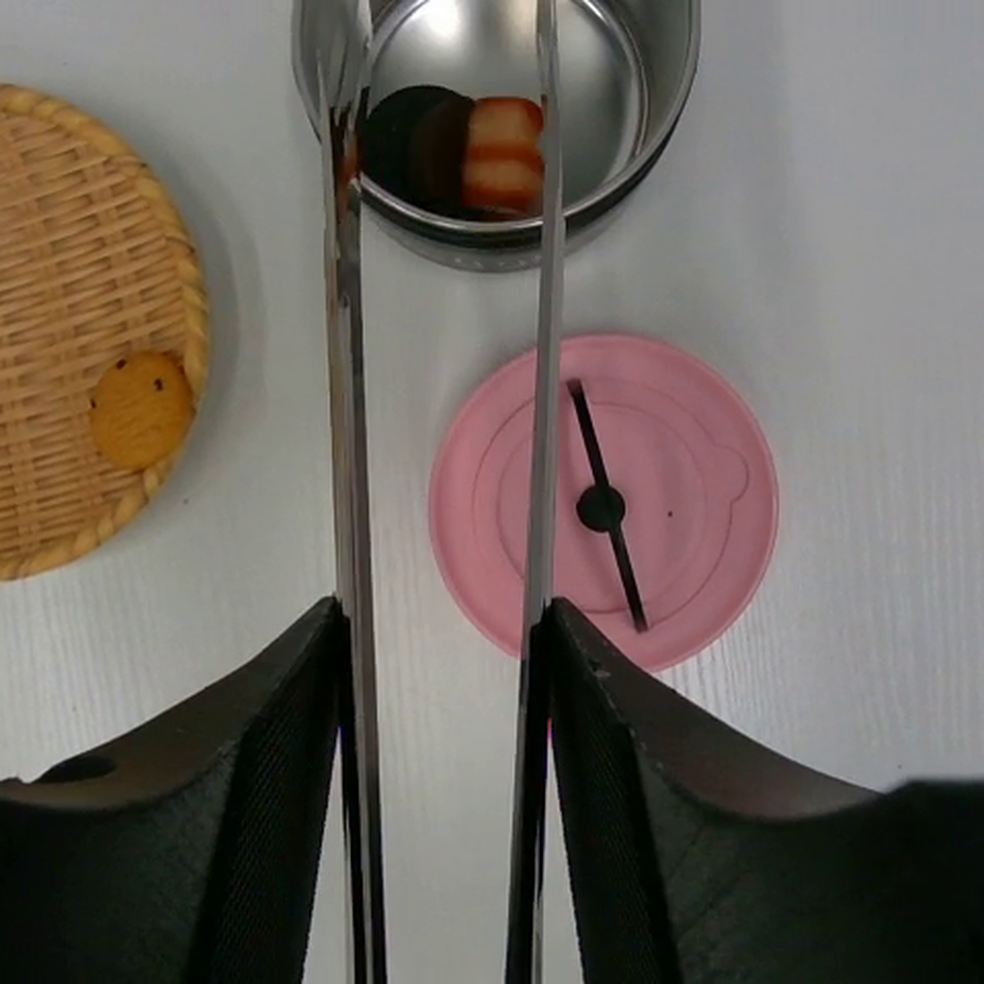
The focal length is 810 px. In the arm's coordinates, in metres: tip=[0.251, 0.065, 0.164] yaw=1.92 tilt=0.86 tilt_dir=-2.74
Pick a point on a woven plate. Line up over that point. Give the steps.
Woven plate: pixel (29, 308)
Where the gripper would land: (470, 552)
Gap right in the picture ≈ -0.165 m
Gap up in the picture ≈ 0.090 m
Picture right, in the arm's axes = (cos(yaw), sin(yaw)) = (cos(1.92), sin(1.92)) = (-0.342, 0.940)
Picture up, in the arm's axes = (-sin(yaw), cos(yaw)) = (-0.940, -0.342)
Move = gap right * picture right + gap up * picture up = -0.165 * (-0.342, 0.940) + 0.090 * (-0.940, -0.342) = (-0.028, -0.186) m
Target = tip + move = (0.251, 0.065) + (-0.028, -0.186) = (0.223, -0.121) m
Length of the move = sqrt((-0.028)^2 + (-0.186)^2) = 0.188 m
Lined up before the move (within 0.02 m)? 0.188 >= 0.02, so no
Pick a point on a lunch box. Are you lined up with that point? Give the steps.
Lunch box: pixel (626, 124)
Where the gripper would land: (470, 552)
Gap right in the picture ≈ 0.054 m
Gap up in the picture ≈ 0.153 m
Picture right, in the arm's axes = (cos(yaw), sin(yaw)) = (cos(1.92), sin(1.92)) = (-0.342, 0.940)
Picture up, in the arm's axes = (-sin(yaw), cos(yaw)) = (-0.940, -0.342)
Move = gap right * picture right + gap up * picture up = 0.054 * (-0.342, 0.940) + 0.153 * (-0.940, -0.342) = (-0.162, -0.002) m
Target = tip + move = (0.251, 0.065) + (-0.162, -0.002) = (0.089, 0.063) m
Length of the move = sqrt((-0.162)^2 + (-0.002)^2) = 0.162 m
Lined up (within 0.02 m)? 0.162 >= 0.02, so no
